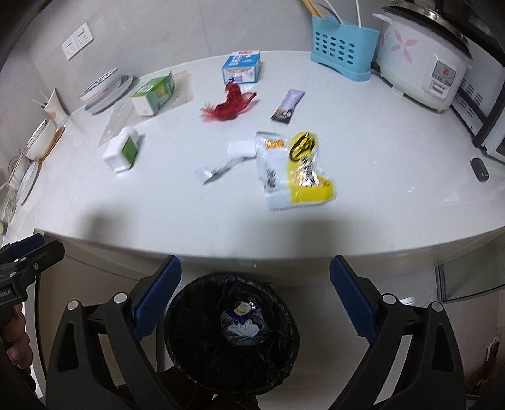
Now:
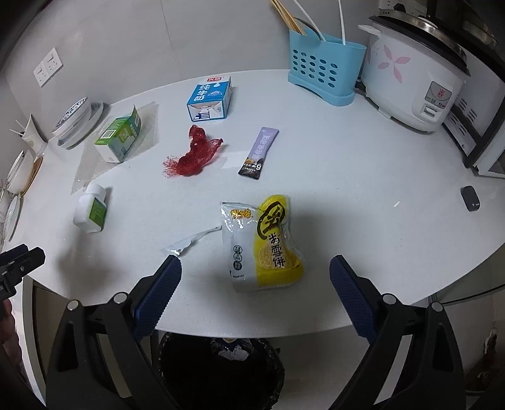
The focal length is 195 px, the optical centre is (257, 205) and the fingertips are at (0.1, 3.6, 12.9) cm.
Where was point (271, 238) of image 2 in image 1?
[303, 160]
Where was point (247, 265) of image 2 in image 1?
[281, 183]
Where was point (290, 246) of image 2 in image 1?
[319, 172]
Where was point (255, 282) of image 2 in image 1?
[288, 198]
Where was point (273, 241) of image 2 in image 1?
[305, 162]
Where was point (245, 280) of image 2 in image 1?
[278, 196]
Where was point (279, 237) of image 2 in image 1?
[310, 160]
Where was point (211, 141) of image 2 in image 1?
[246, 94]
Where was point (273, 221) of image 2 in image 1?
[304, 147]
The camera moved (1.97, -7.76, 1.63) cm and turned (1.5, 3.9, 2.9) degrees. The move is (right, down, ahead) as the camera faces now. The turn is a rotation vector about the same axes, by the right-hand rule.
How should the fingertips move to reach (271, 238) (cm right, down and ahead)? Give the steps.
Match in image 1: (303, 160)
Lens distortion: small
Without the rotation = (303, 160) rotated by (-1.5, -3.9, -2.9) degrees = (287, 164)
Parallax in y = 164 − 238 = -74 px
Pixels from centre = 164 − 205 = -41 px
Depth = (focal length × move down − pixels from centre × move ahead) ÷ parallax = (195 × (-7.76) − (-41) × 1.63) ÷ (-74) = (-1513.2 − (-66.83)) ÷ (-74) = -1446.37 ÷ (-74) = 19.5 cm
Right of the camera = (x − centre x) × depth ÷ focal length = (271 − 257) × 19.5 ÷ 195 = 1.4 cm
Down from the camera = (y − centre y) × depth ÷ focal length = (238 − 205) × 19.5 ÷ 195 = 3.3 cm
From the fingertips = (right, down, depth) − fingertips = (1.4, 3.3, 19.5) − (0.1, 3.6, 12.9) = (1.3, -0.3, 6.6) cm
Between the fingers? no
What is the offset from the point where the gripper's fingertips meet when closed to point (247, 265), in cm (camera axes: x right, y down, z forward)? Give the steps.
Match in image 1: (281, 183)
Lens distortion: small
Without the rotation = (281, 183) rotated by (-1.5, -3.9, -2.9) degrees = (267, 187)
Parallax in y = 187 − 265 = -78 px
Pixels from centre = 187 − 205 = -18 px
Depth = (focal length × move down − pixels from centre × move ahead) ÷ parallax = (195 × (-7.76) − (-18) × 1.63) ÷ (-78) = (-1513.2 − (-29.34)) ÷ (-78) = -1483.86 ÷ (-78) = 19.0 cm
Right of the camera ≈ -1.0 cm
Down from the camera ≈ 6.0 cm
From the fingertips = (right, down, depth) − fingertips = (-1.0, 6.0, 19.0) − (0.1, 3.6, 12.9) = (-1.1, 2.4, 6.1) cm
Between the fingers? no
